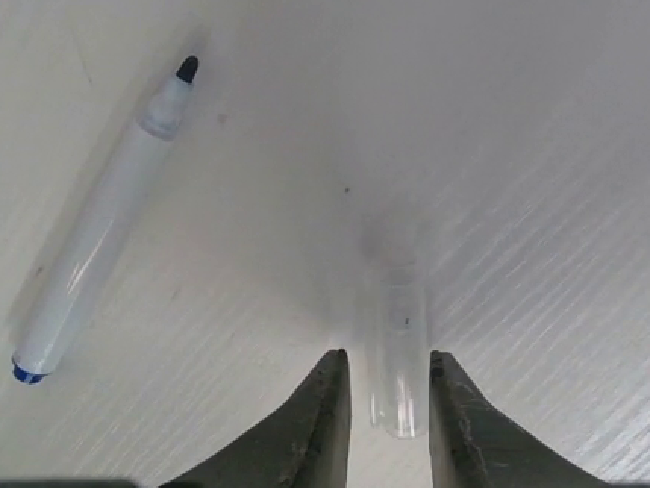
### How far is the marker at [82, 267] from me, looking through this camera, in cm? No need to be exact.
15 cm

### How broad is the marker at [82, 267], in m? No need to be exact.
0.01 m

